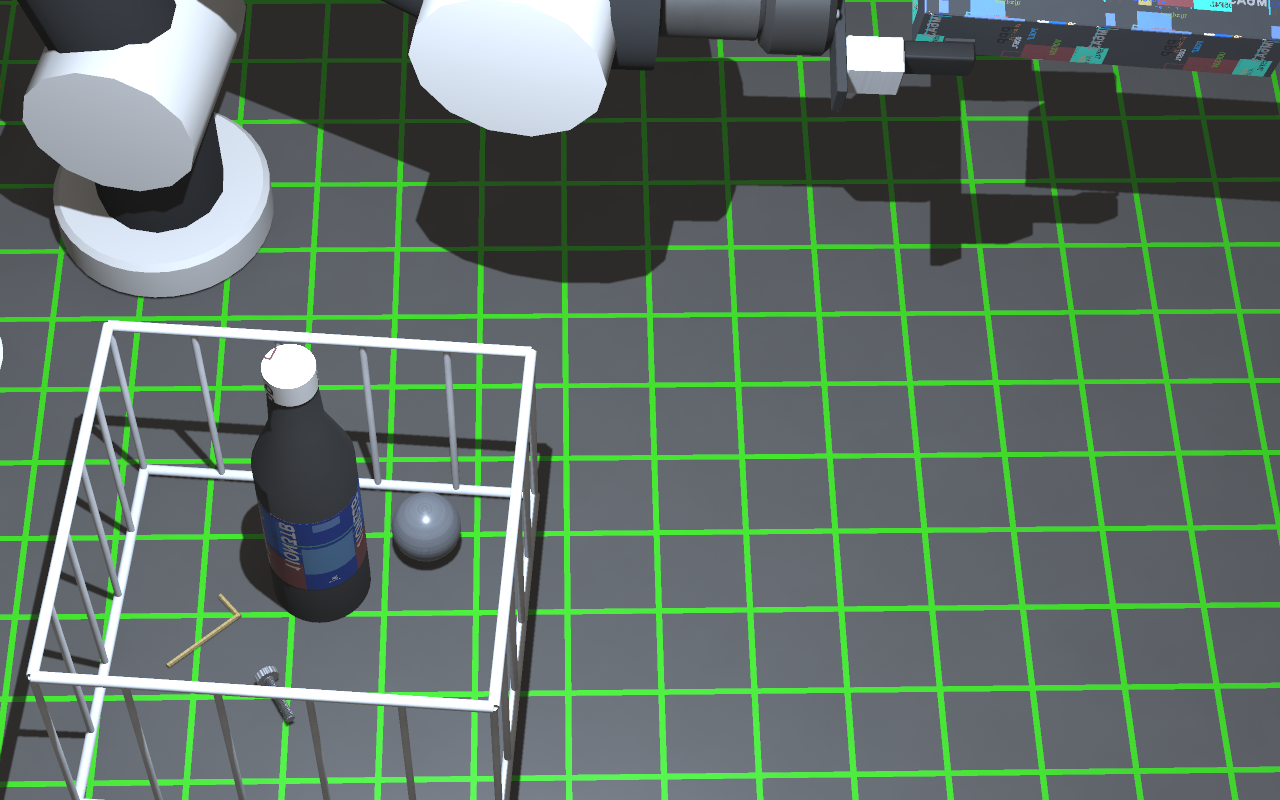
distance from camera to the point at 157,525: 1.65 metres
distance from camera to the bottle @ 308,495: 1.50 metres
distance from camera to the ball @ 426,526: 1.61 metres
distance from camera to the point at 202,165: 1.71 metres
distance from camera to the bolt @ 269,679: 1.58 metres
